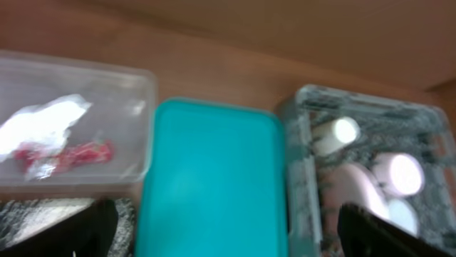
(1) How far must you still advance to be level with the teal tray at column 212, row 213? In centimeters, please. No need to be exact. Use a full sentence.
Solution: Along the tool axis, the teal tray at column 212, row 213 sits beyond the tool tip by 28 centimeters.
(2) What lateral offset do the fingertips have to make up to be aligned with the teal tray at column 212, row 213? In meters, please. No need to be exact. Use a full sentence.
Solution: Laterally, the teal tray at column 212, row 213 lies away from the gripper tips by 0.03 meters to the left.
